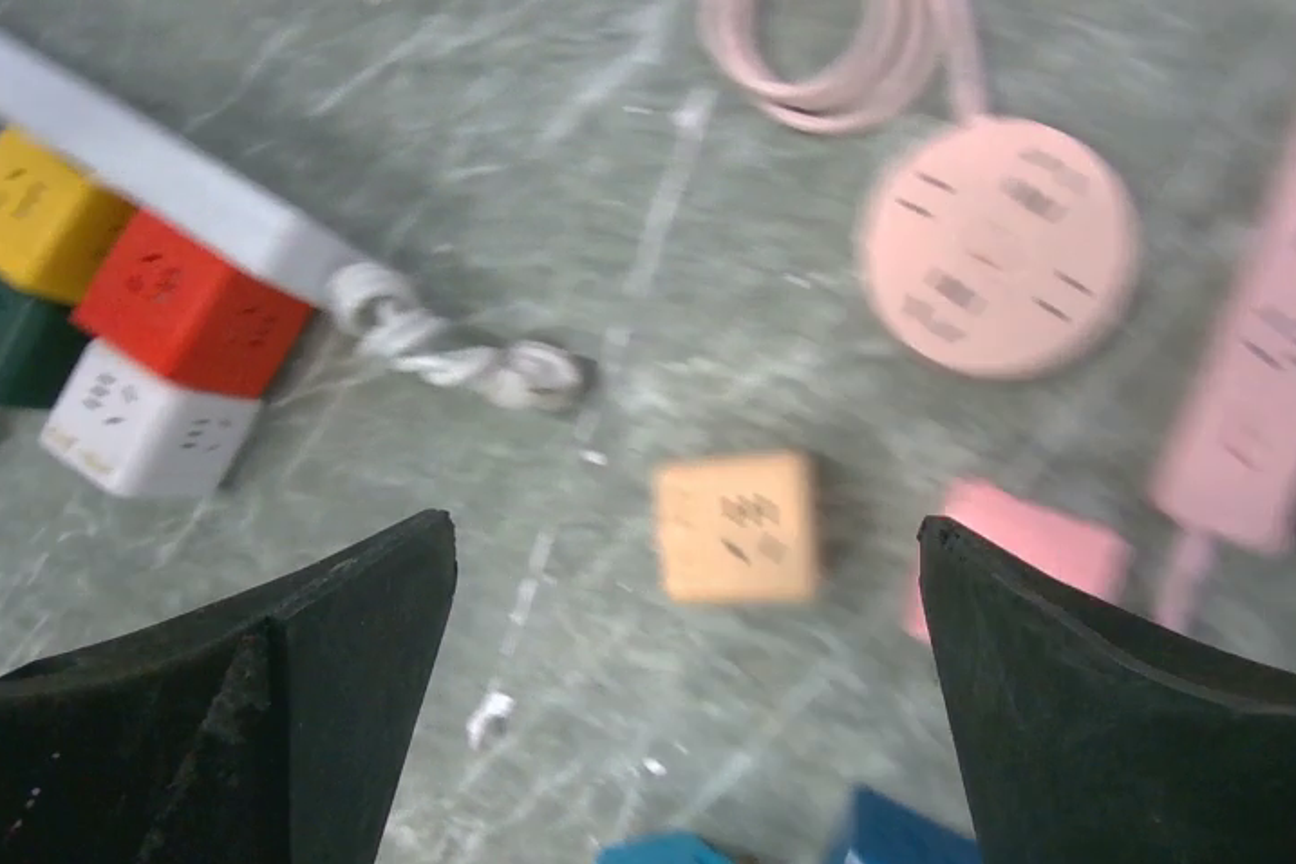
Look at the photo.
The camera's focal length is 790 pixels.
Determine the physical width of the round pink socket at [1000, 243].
10.3 cm

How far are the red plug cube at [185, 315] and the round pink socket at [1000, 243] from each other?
33.7 cm

